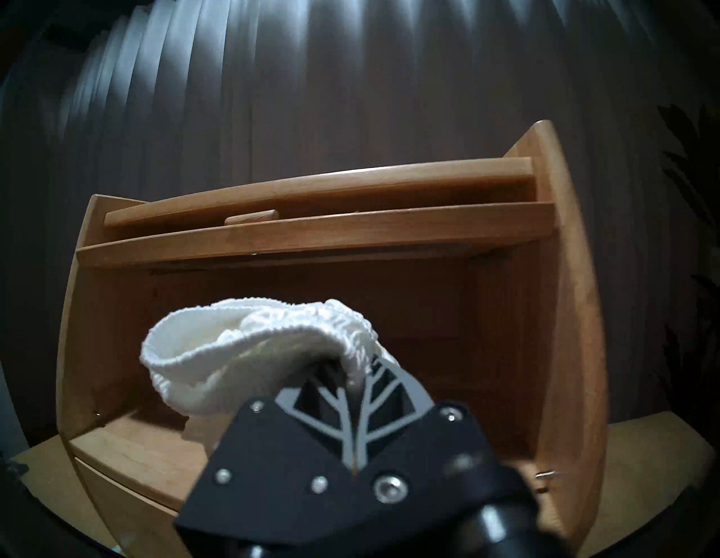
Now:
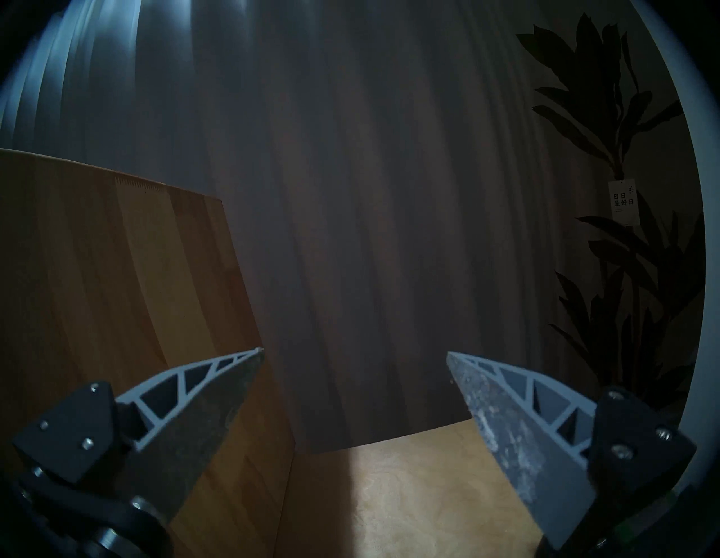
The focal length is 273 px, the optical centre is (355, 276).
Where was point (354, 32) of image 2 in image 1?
[517, 71]
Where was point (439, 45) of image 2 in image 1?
[588, 96]
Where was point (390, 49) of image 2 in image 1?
[548, 91]
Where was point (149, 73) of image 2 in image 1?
[322, 73]
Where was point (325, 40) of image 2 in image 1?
[491, 73]
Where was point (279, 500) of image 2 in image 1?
hidden
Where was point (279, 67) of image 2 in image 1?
[448, 91]
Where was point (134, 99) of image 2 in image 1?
[306, 94]
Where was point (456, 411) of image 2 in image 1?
hidden
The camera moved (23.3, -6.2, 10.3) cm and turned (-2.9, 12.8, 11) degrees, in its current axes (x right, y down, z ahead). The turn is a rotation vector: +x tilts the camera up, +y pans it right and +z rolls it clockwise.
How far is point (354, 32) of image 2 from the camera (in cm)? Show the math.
Match in image 1: (517, 71)
Lens distortion: too large to triangulate
Depth ≈ 76.9 cm
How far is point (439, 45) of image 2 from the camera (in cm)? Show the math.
Match in image 1: (588, 96)
Lens distortion: too large to triangulate
Depth ≈ 77.7 cm
